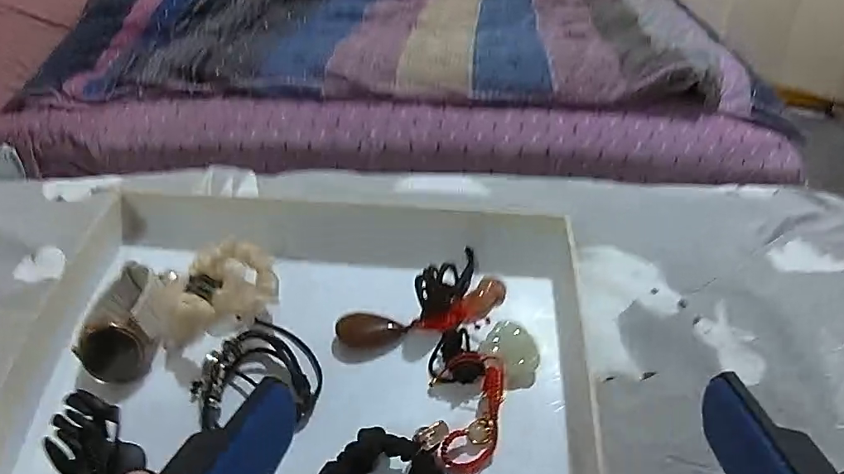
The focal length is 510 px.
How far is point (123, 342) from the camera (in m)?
0.22
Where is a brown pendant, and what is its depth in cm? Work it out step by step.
Pixel: (358, 329)
Edge pixels: (335, 331), (407, 331)
Apparent span = 407 − 335 = 72 px
True span ≈ 4.0 cm
Depth = focal length × true span / apparent span = 510 × 4.0 / 72 = 28.3 cm
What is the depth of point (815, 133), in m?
2.18
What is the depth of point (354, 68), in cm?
103.3
